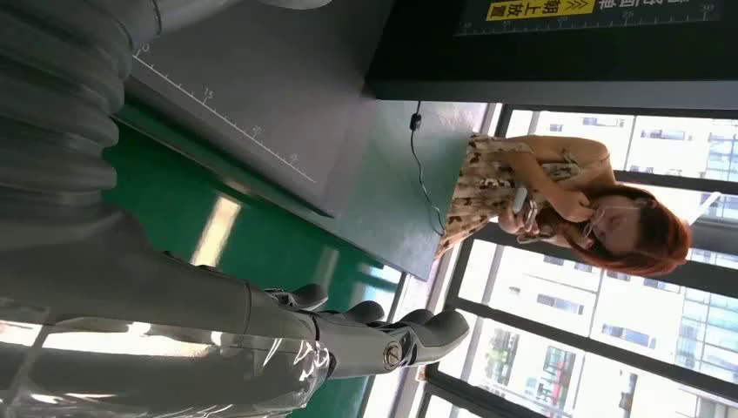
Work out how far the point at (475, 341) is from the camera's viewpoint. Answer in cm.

200 centimeters

